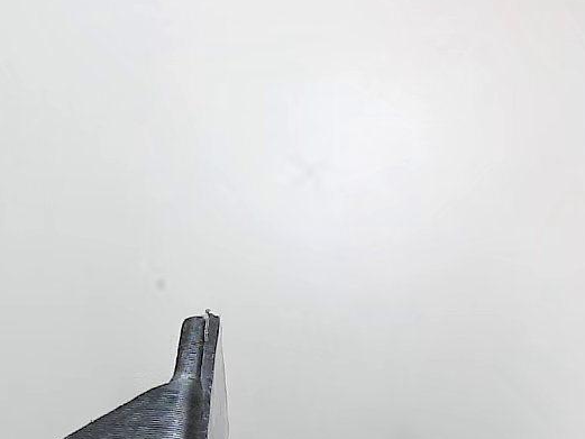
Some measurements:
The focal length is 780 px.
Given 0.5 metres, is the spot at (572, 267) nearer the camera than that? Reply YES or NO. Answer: YES
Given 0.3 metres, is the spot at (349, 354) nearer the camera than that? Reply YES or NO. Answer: YES
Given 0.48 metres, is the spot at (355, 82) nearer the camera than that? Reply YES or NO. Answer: YES
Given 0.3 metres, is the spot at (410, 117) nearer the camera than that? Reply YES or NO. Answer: YES
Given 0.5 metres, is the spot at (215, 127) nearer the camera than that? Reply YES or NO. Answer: YES
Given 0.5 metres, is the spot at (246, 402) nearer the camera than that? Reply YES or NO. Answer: YES
